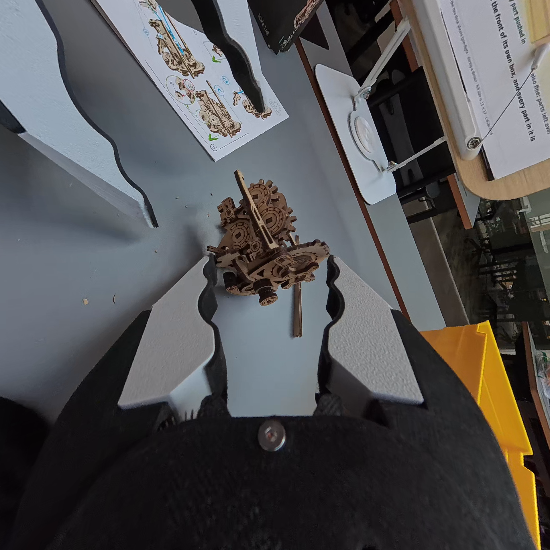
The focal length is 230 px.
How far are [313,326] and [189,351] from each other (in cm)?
17.9

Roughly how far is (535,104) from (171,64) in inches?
13.81

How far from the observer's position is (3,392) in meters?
0.10

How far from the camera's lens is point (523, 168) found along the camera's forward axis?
24.9 centimetres

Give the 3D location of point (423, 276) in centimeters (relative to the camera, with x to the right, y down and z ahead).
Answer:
(30.6, 0.3, 47.7)

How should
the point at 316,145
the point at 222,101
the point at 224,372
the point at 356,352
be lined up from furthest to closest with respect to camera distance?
the point at 316,145 → the point at 222,101 → the point at 224,372 → the point at 356,352

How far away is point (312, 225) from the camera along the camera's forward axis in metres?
0.27

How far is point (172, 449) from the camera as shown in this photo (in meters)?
0.05

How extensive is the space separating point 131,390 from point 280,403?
6.20 inches

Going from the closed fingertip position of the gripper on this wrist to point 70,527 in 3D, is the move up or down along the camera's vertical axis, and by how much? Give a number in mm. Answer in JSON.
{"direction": "down", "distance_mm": 56}

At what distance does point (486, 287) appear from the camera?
4.64 meters

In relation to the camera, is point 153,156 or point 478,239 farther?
point 478,239

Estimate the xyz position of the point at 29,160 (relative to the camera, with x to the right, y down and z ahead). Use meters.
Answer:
(-0.129, -0.060, 0.121)

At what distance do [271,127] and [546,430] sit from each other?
7.747 feet

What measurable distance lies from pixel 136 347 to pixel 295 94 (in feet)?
1.13

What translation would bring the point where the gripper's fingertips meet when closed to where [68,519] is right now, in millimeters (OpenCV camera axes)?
(-34, 55, -113)

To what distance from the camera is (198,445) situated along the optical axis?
1.91 inches

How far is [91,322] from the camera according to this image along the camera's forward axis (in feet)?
0.41

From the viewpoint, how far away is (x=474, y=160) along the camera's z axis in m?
0.27

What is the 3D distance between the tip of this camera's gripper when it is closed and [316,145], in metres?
0.23

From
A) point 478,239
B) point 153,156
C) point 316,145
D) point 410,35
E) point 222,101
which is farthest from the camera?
point 478,239

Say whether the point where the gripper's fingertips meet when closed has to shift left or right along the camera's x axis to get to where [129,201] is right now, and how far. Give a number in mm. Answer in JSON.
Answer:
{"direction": "left", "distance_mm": 70}

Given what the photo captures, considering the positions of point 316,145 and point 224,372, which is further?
point 316,145

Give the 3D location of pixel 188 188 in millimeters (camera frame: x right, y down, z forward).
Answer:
(-66, -66, 176)

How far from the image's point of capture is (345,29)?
1.93m

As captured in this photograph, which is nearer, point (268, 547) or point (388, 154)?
point (268, 547)

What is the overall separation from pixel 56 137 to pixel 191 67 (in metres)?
0.17
